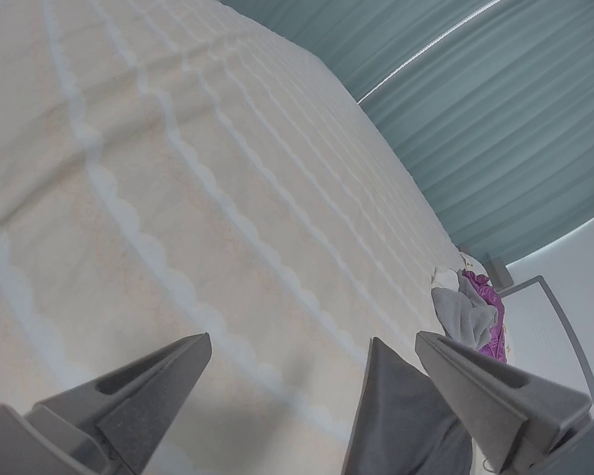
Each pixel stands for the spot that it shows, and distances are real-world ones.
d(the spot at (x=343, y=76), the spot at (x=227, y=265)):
165.6 centimetres.
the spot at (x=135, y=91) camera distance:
16.0 centimetres.
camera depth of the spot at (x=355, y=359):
20.5 centimetres.
